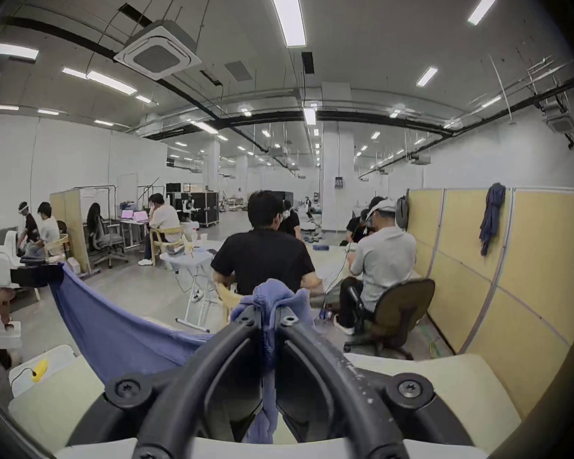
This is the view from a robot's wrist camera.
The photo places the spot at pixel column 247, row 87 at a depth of five hundred fifty-five centimetres.
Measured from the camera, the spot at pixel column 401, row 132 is six hundred four centimetres away.
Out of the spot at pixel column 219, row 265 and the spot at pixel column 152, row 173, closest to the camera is the spot at pixel column 219, row 265.
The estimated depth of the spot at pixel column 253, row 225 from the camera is one hundred nine centimetres.
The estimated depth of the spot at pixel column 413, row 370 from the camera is sixty-three centimetres.
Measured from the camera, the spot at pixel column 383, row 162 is six hundred seventy-eight centimetres away.
